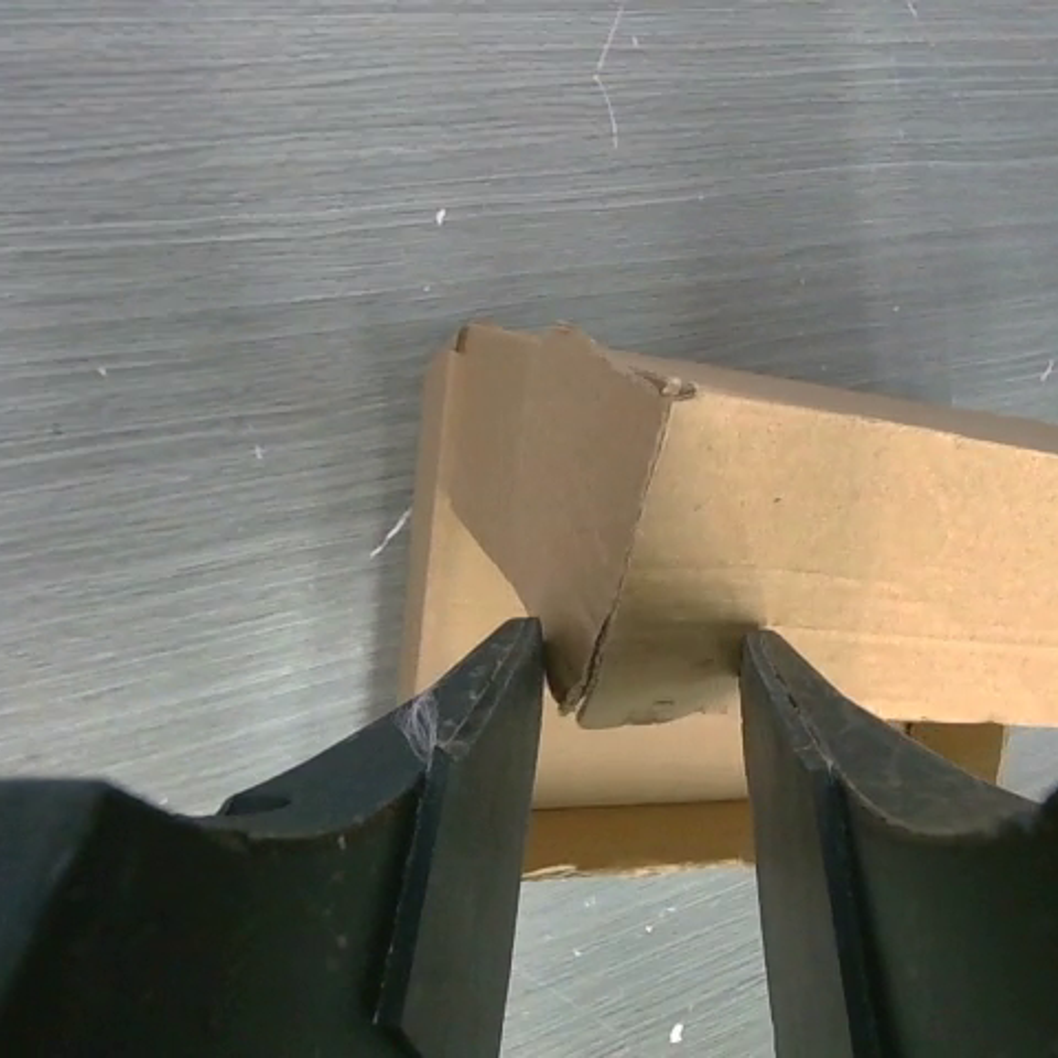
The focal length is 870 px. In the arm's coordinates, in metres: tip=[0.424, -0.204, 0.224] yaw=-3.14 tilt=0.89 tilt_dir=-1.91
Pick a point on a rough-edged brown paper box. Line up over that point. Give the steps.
Rough-edged brown paper box: pixel (979, 571)
Where the gripper would land: (632, 630)
Gap right in the image ≈ 0.065 m
Gap up in the image ≈ 0.010 m
Image right, in the arm's axes = (cos(yaw), sin(yaw)) = (cos(-3.14), sin(-3.14)) = (-1.000, -0.002)
Image up, in the arm's axes = (-sin(yaw), cos(yaw)) = (0.002, -1.000)
Move = gap right × image right + gap up × image up = 0.065 × (-1.000, -0.002) + 0.010 × (0.002, -1.000) = (-0.065, -0.010) m
New position = tip + move = (0.424, -0.204) + (-0.065, -0.010) = (0.359, -0.214) m
Distance to move = √((-0.065)² + (-0.010)²) = 0.066 m
Already lined up (within 0.02 m)? 0.066 ≥ 0.02, so no
